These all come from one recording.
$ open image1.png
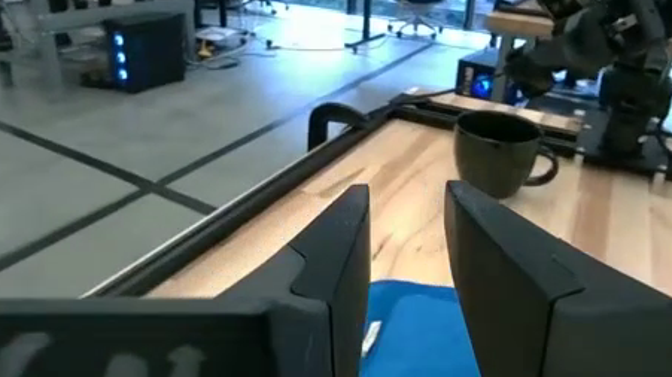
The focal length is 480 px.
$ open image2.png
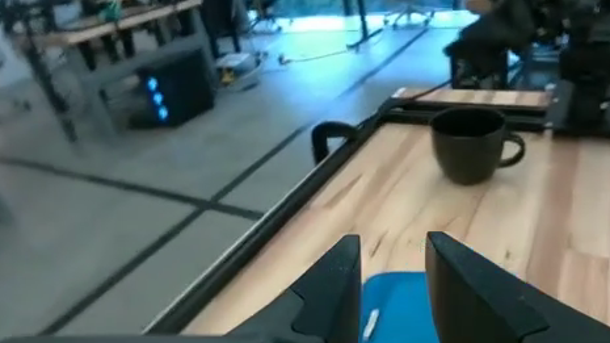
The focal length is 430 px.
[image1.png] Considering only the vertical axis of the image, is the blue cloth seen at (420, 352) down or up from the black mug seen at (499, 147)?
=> down
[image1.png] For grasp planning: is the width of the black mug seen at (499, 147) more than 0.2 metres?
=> no
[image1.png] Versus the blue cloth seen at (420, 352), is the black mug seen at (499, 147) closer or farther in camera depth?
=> farther
